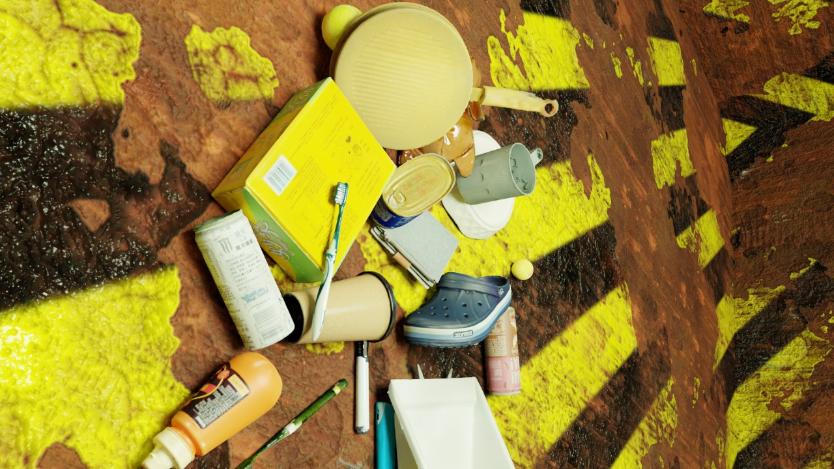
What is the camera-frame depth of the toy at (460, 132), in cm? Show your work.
Edge pixels: (475, 60), (398, 163)
Actual size parallel to the image plane ≈ 20.6 cm
Size in pixels = √((475 - 398)² + (163 - 60)²) = 129 px
Focal length ≈ 600 px
Distance from the camera = focal length × actual size / size in pixels = 600 × 20.6 / 129 = 95.8 cm
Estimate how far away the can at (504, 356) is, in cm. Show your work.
Edge pixels: (509, 306), (515, 394)
Actual size parallel to the image plane ≈ 15.1 cm
Size in pixels = √((515 - 509)² + (394 - 306)²) = 88 px
Distance from the camera = focal length × actual size / size in pixels = 600 × 15.1 / 88 = 103.0 cm
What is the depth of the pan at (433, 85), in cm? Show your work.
Edge pixels: (396, 3), (548, 116)
Actual size parallel to the image plane ≈ 27.3 cm
Size in pixels = √((548 - 396)² + (116 - 3)²) = 189 px
Distance from the camera = focal length × actual size / size in pixels = 600 × 27.3 / 189 = 86.7 cm
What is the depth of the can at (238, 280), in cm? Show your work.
Edge pixels: (216, 217), (273, 344)
Actual size parallel to the image plane ≈ 15.2 cm
Size in pixels = √((273 - 216)² + (344 - 217)²) = 139 px
Distance from the camera = focal length × actual size / size in pixels = 600 × 15.2 / 139 = 65.6 cm
